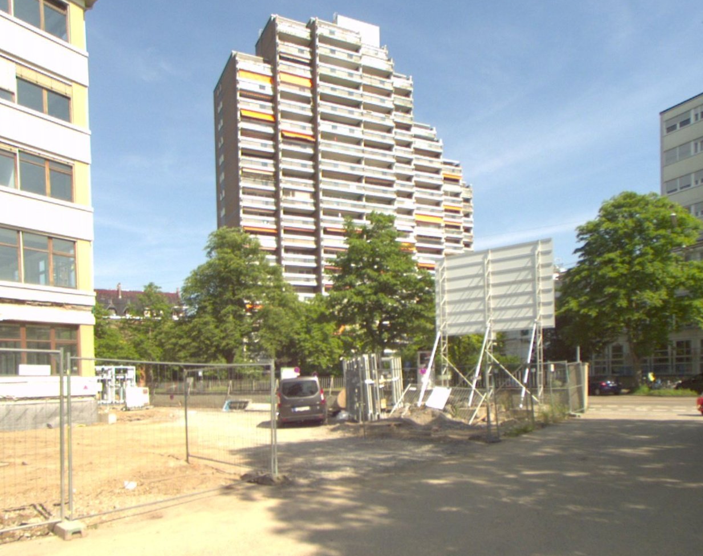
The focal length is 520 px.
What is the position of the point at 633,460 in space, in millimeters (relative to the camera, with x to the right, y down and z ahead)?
(5555, 3608, 10161)

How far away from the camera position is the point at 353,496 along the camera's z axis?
738 cm

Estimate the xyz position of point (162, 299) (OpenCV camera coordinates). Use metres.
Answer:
(-16.80, 1.95, 45.38)

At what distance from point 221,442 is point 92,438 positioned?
15.0ft

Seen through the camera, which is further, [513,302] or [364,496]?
[513,302]

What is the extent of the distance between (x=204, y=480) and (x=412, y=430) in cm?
761

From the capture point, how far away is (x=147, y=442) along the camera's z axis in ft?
47.7

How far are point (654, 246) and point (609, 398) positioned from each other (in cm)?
999

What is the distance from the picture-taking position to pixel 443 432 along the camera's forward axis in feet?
50.1

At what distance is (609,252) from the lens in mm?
37629

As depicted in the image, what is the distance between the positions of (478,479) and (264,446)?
6.87 m

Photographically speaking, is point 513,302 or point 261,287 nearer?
point 513,302

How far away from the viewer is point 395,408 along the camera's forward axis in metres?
23.1

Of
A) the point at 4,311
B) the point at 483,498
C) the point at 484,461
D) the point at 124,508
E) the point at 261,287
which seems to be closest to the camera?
the point at 124,508

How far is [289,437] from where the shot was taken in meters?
15.6

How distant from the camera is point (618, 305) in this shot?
41.9 m

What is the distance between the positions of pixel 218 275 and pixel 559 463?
29.9 metres

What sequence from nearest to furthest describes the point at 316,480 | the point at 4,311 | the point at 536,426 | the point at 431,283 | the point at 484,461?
the point at 316,480 < the point at 484,461 < the point at 536,426 < the point at 4,311 < the point at 431,283

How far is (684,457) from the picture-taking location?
33.7 feet

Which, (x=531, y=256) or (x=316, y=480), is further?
(x=531, y=256)

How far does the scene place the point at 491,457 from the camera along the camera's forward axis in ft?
36.2

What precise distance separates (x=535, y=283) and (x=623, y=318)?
19.9m

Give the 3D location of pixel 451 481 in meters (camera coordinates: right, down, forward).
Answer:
(1.71, 3.44, 8.48)
